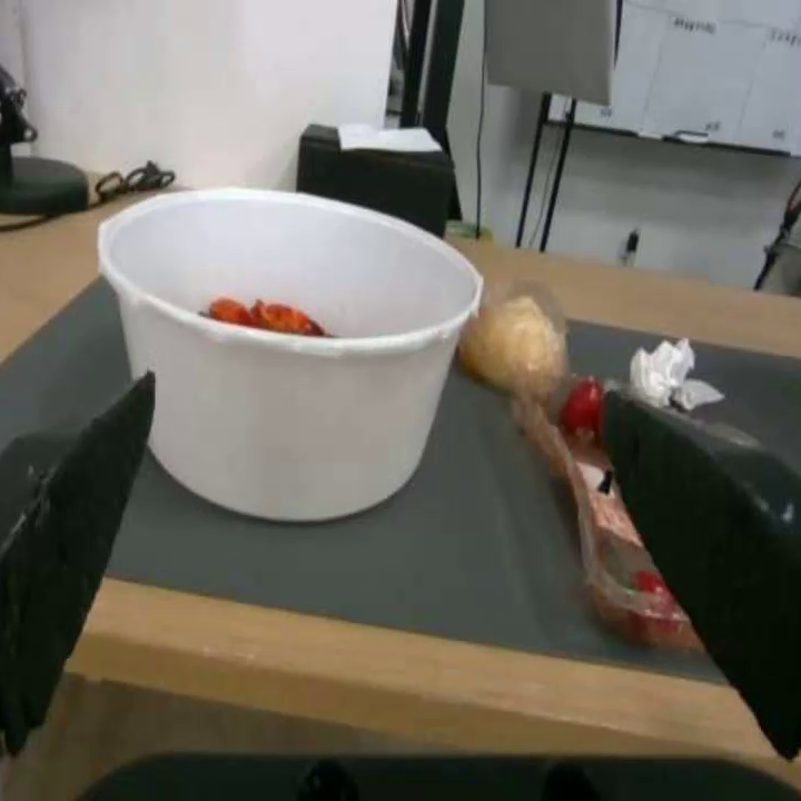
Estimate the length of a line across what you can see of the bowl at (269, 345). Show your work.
Physical span ≈ 21.6 cm
Edges: (228, 508), (307, 195)
Span in the image = √((307 - 228)² + (508 - 195)²) = 323 px
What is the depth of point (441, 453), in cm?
35.6
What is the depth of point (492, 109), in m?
2.70
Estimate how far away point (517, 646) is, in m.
0.25
